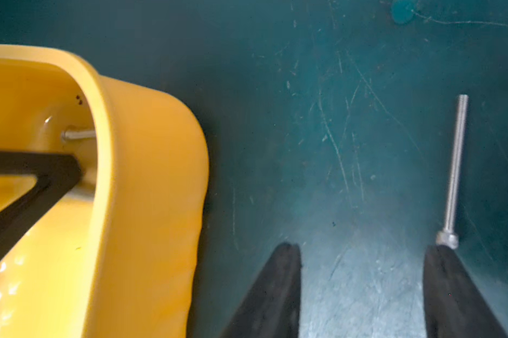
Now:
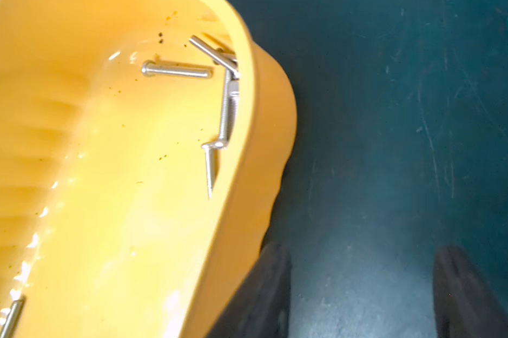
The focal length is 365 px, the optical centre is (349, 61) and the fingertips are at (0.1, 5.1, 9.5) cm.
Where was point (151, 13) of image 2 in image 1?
[56, 80]
